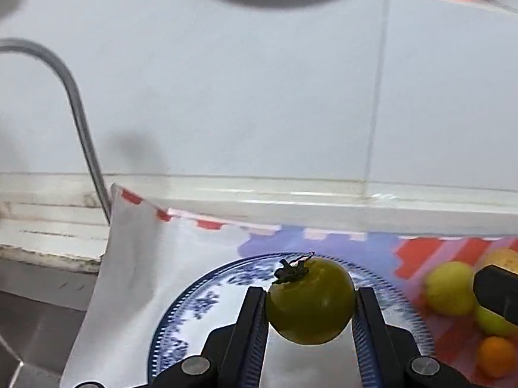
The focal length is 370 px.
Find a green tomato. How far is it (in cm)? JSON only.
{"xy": [308, 306], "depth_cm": 10.4}
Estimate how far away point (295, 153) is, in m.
0.344
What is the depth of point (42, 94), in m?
0.301
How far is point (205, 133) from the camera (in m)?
0.332
